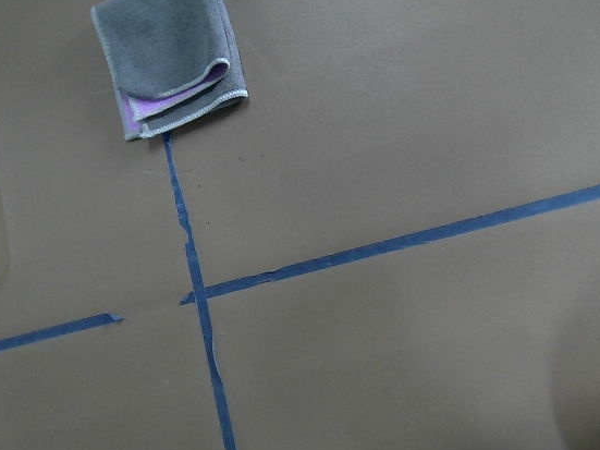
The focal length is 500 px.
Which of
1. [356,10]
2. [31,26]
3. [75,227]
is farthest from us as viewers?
[31,26]

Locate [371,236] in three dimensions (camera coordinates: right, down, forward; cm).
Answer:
(5.7, 1.0, 40.1)

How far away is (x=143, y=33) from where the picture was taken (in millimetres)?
445

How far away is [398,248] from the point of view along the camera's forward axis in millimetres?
396

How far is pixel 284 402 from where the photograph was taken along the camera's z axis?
0.404m

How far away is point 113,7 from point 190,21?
0.253ft

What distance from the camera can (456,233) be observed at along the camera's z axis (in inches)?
15.26

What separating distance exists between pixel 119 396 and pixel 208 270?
134 millimetres

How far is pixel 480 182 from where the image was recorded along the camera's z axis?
38.7 centimetres

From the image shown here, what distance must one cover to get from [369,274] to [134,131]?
24.1cm

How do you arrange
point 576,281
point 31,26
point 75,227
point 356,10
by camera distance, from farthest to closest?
point 31,26, point 75,227, point 356,10, point 576,281

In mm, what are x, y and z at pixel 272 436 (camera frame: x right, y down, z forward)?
(-22, 169, 404)

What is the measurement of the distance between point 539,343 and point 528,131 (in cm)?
15.9

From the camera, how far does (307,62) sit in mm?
426

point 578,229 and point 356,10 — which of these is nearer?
point 578,229

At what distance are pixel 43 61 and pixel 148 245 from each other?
0.214 metres

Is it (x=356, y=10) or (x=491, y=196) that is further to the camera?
(x=356, y=10)

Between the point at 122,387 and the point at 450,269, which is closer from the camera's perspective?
the point at 450,269

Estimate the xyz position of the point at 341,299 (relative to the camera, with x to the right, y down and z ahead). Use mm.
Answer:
(33, 59, 402)

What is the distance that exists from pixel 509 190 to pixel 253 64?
236 millimetres

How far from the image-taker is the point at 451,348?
1.251 feet

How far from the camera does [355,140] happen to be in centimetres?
41.1

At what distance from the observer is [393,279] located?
39.5 cm
